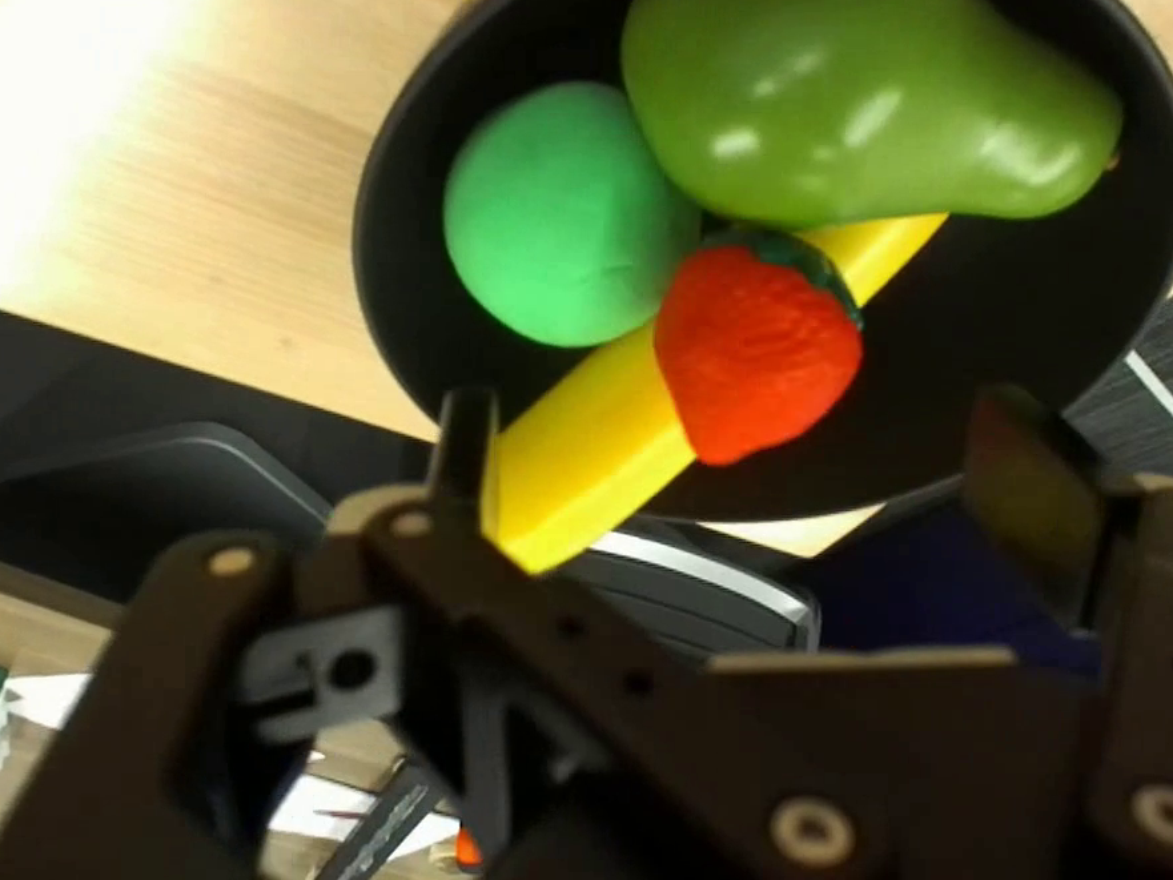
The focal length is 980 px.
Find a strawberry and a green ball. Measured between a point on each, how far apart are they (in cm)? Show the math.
Strawberry: pixel (756, 354), depth ≈ 18.9 cm
Green ball: pixel (570, 215), depth ≈ 20.7 cm
Difference across the image ≈ 4.8 cm
Depth difference = 20.7 − 18.9 = 1.8 cm
Distance = √(difference across the image² + depth difference²) = √(4.8² + 1.8²) = 5.1 cm
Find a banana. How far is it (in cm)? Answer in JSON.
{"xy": [603, 441], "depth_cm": 23.3}
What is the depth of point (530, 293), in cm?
21.7
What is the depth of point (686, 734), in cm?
7.6
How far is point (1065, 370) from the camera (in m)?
0.223
